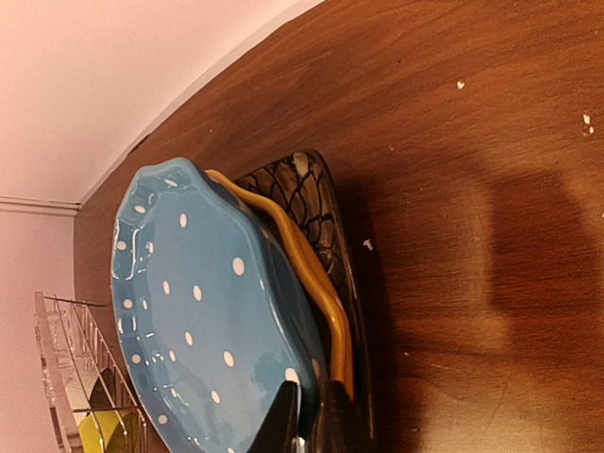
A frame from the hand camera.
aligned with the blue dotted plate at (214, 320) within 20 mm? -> Nope.
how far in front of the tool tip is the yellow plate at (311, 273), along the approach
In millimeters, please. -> 34 mm along the approach axis.
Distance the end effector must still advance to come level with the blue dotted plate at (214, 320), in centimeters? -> I'd say 4.8 cm.
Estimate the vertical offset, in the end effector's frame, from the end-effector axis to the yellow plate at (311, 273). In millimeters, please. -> You'd move 26 mm up.
